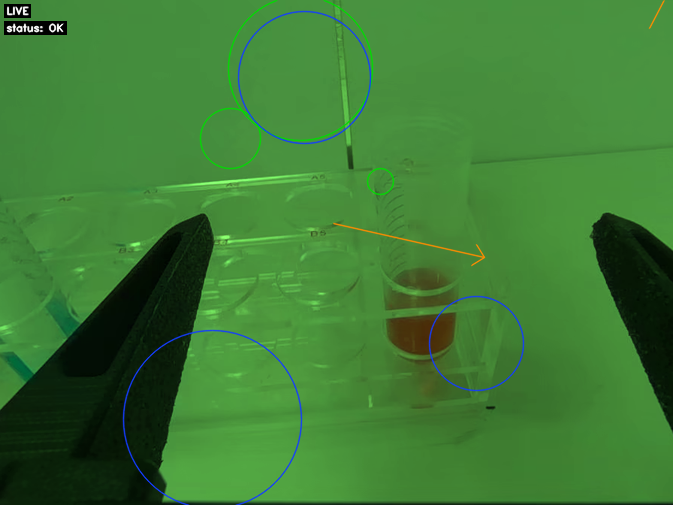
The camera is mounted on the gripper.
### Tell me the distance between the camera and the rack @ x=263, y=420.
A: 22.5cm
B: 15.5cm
A

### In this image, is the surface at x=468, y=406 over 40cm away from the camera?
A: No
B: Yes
A

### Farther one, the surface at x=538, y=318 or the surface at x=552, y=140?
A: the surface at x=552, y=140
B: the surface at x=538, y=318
A

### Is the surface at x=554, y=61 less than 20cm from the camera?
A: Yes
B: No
B

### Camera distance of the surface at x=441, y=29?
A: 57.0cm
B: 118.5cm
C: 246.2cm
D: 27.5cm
D

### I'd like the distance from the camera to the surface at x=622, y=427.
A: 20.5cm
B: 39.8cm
A

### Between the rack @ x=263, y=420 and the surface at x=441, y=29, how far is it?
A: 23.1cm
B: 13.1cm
A

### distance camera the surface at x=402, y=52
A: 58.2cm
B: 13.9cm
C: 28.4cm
C

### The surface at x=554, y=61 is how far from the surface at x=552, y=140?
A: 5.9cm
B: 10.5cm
A

